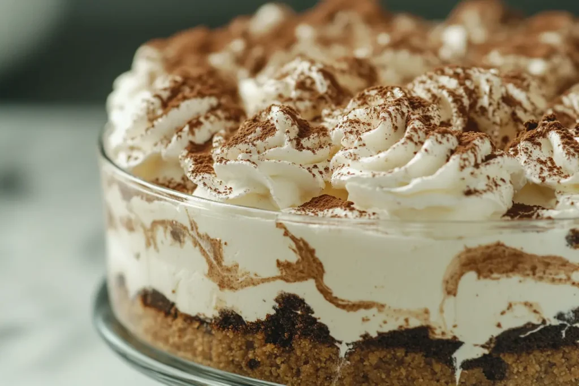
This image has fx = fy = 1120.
Which is more close to camera, the spot at (204,128) or the piped cream swirl seen at (418,162)?
A: the spot at (204,128) B: the piped cream swirl seen at (418,162)
B

For this image, determine the depth of the spot at (470,141).
A: 11.7 inches B: 6.6 inches
A

how far away is the spot at (515,227) from the camera in this shot
A: 6.8 inches B: 11.2 inches
B

What depth does the camera see the spot at (394,260) at?
A: 11.4 inches B: 6.8 inches
A

For the log: distance between the piped cream swirl seen at (418,162) and the spot at (204,128)?
A: 6.7 inches B: 3.2 inches C: 13.9 inches
B

Using depth, how far is the spot at (394,260) from the spot at (470,141)?
A: 0.8 inches B: 1.1 inches C: 0.5 inches D: 1.5 inches
D

